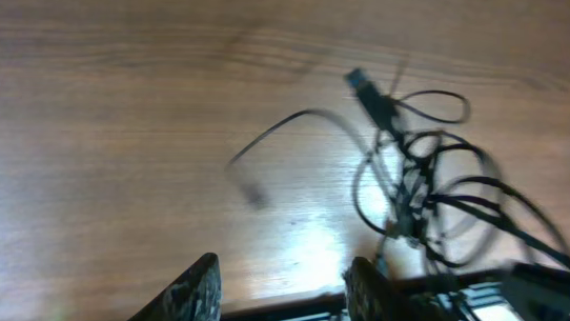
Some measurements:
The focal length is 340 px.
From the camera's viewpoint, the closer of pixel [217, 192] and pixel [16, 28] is pixel [16, 28].
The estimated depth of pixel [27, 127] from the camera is 30.6 centimeters.
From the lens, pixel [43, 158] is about 32.0 centimeters away.
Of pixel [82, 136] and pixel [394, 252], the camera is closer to pixel [82, 136].
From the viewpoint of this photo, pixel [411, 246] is 50.5 centimeters away.
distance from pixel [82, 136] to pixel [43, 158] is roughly 4.1 centimeters
